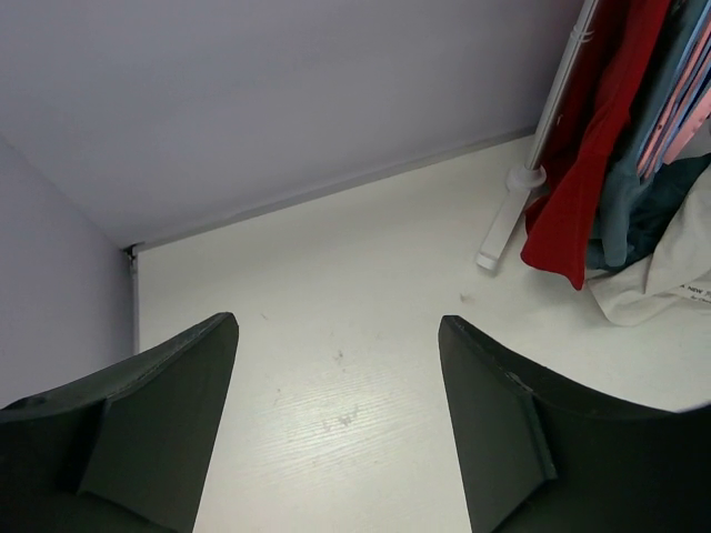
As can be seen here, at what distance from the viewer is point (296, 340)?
2.044 feet

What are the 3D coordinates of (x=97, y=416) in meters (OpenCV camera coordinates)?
(-0.041, 0.023, 0.070)

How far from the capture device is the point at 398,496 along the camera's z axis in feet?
1.66

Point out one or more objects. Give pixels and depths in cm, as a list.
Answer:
- red garment [589,156]: 40.2 cm

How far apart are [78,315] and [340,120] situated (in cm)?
46.6

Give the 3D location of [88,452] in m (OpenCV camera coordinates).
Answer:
(-0.041, 0.028, 0.068)

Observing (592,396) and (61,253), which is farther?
(61,253)

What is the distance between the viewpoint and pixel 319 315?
0.64m

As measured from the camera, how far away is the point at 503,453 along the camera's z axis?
8.6 cm

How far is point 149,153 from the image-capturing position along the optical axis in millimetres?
620

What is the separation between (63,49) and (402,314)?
521 mm

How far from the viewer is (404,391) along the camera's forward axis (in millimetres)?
566

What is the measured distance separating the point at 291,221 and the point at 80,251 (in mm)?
321

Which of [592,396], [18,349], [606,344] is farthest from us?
[606,344]

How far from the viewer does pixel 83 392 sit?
3.19 inches

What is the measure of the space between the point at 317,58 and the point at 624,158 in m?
0.39

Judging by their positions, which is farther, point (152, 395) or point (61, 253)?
point (61, 253)

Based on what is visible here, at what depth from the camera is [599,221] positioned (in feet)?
1.67
